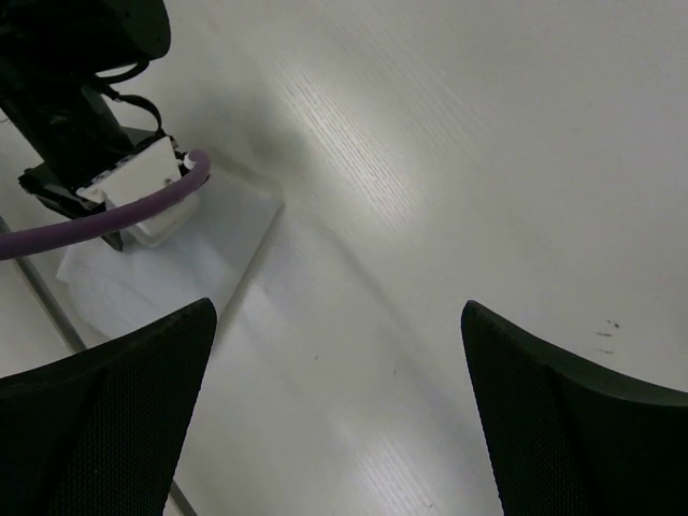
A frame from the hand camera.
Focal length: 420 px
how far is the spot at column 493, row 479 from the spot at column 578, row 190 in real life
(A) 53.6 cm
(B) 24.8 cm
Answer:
B
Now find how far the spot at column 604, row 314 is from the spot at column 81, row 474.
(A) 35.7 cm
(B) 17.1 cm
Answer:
A
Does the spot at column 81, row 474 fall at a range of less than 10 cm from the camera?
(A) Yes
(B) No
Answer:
A
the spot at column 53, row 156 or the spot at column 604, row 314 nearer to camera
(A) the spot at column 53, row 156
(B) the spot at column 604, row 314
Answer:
A
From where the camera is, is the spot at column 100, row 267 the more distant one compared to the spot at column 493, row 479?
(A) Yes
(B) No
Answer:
A
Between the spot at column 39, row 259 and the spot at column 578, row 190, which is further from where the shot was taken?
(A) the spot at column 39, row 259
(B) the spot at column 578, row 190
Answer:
A
